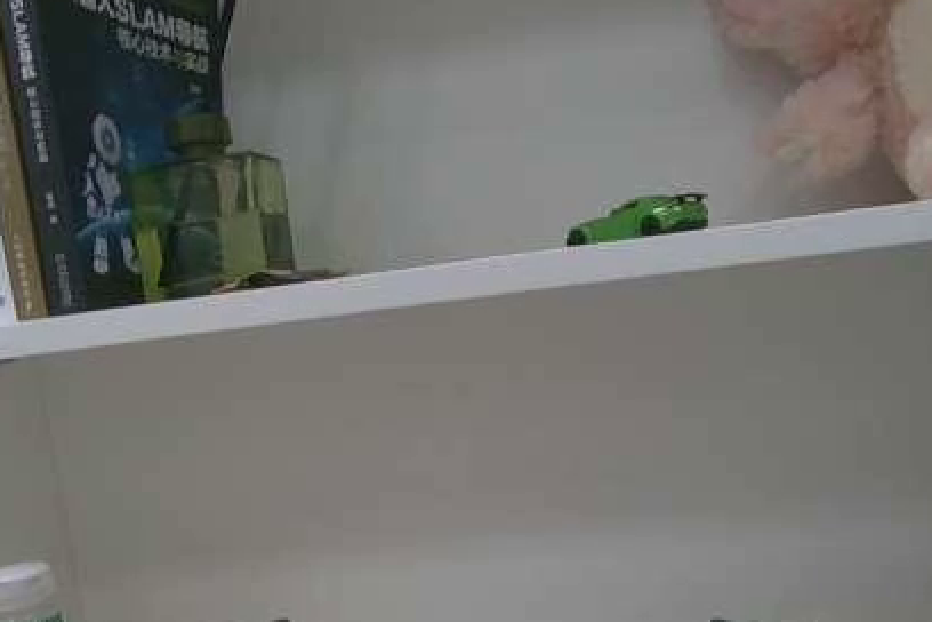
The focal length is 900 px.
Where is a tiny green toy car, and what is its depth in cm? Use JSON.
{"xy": [684, 211], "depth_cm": 47.1}
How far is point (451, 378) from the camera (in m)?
0.684
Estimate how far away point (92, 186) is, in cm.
53.4
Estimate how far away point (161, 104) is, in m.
0.605
